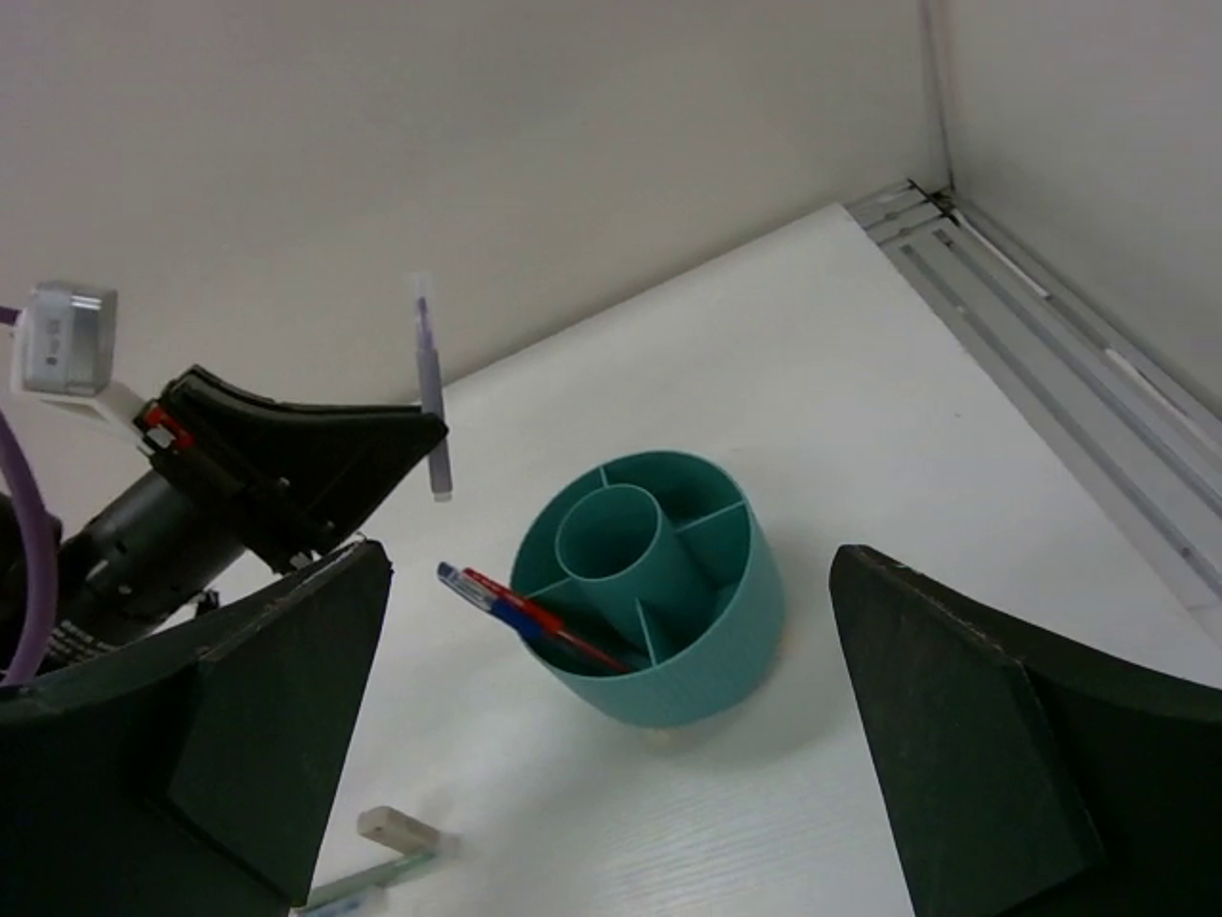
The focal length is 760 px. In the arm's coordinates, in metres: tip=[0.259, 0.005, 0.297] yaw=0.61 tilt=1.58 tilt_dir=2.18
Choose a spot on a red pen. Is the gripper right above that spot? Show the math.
Red pen: at (554, 625)
Spot straight below the gripper: (865, 887)
Offset right in the image ≈ -0.127 m
Offset up in the image ≈ 0.123 m
Image right, in the arm's axes = (cos(yaw), sin(yaw)) = (cos(0.61), sin(0.61)) = (0.820, 0.573)
Image up, in the arm's axes = (-sin(yaw), cos(yaw)) = (-0.573, 0.820)
Move = offset right × image right + offset up × image up = -0.127 × (0.820, 0.573) + 0.123 × (-0.573, 0.820) = (-0.175, 0.028) m
Goal = tip + move = (0.259, 0.005) + (-0.175, 0.028) = (0.084, 0.033) m
Length of the move = √((-0.175)² + 0.028²) = 0.177 m
Lined up (within 0.02 m)? 0.177 ≥ 0.02, so no
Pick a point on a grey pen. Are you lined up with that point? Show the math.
Grey pen: at (426, 352)
Spot straight below the gripper: (865, 887)
Offset right in the image ≈ -0.139 m
Offset up in the image ≈ 0.214 m
Image right, in the arm's axes = (cos(yaw), sin(yaw)) = (cos(0.61), sin(0.61)) = (0.820, 0.573)
Image up, in the arm's axes = (-sin(yaw), cos(yaw)) = (-0.573, 0.820)
Move = offset right × image right + offset up × image up = -0.139 × (0.820, 0.573) + 0.214 × (-0.573, 0.820) = (-0.237, 0.096) m
Goal = tip + move = (0.259, 0.005) + (-0.237, 0.096) = (0.022, 0.101) m
Length of the move = √((-0.237)² + 0.096²) = 0.256 m
Lined up (within 0.02 m)? 0.256 ≥ 0.02, so no
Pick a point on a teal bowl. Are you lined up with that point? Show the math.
Teal bowl: at (652, 554)
Spot straight below the gripper: (865, 887)
Offset right in the image ≈ -0.059 m
Offset up in the image ≈ 0.134 m
Image right, in the arm's axes = (cos(yaw), sin(yaw)) = (cos(0.61), sin(0.61)) = (0.820, 0.573)
Image up, in the arm's axes = (-sin(yaw), cos(yaw)) = (-0.573, 0.820)
Move = offset right × image right + offset up × image up = -0.059 × (0.820, 0.573) + 0.134 × (-0.573, 0.820) = (-0.125, 0.076) m
Goal = tip + move = (0.259, 0.005) + (-0.125, 0.076) = (0.134, 0.081) m
Length of the move = √((-0.125)² + 0.076²) = 0.146 m
Lined up (within 0.02 m)? 0.146 ≥ 0.02, so no
